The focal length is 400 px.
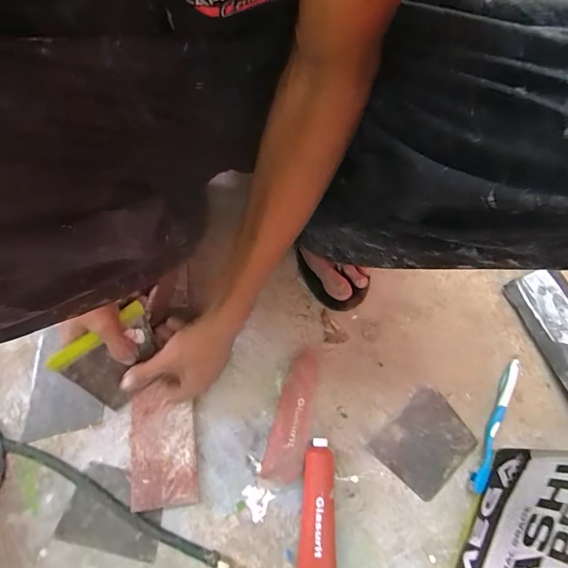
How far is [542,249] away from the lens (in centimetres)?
25.7

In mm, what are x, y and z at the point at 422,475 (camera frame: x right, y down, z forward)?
(175, 239, 514)

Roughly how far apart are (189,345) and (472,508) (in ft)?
1.288

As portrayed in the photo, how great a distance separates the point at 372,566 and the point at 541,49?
528 mm

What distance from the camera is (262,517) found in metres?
0.491

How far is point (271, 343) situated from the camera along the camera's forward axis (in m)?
0.570

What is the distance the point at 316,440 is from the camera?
0.508m

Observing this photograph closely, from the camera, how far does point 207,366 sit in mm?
444

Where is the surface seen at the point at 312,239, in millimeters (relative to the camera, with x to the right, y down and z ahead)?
(38, -60, 526)

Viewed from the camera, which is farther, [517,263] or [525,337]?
[525,337]

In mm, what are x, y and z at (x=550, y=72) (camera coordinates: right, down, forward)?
(146, -116, 215)

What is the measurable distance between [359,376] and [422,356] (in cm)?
9.6

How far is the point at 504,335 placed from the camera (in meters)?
0.584

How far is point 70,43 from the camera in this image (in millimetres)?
236

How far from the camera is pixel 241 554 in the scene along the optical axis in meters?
0.478

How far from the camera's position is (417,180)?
0.279m

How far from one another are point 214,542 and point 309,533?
110mm

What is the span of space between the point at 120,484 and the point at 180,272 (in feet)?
0.909

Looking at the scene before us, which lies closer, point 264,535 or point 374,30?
point 374,30

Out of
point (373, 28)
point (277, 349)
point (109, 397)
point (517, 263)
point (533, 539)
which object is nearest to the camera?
point (373, 28)

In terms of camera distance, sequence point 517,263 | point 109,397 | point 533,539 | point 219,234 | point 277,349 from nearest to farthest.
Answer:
point 517,263, point 533,539, point 109,397, point 277,349, point 219,234

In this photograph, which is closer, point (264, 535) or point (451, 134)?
point (451, 134)

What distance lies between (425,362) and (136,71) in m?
0.489
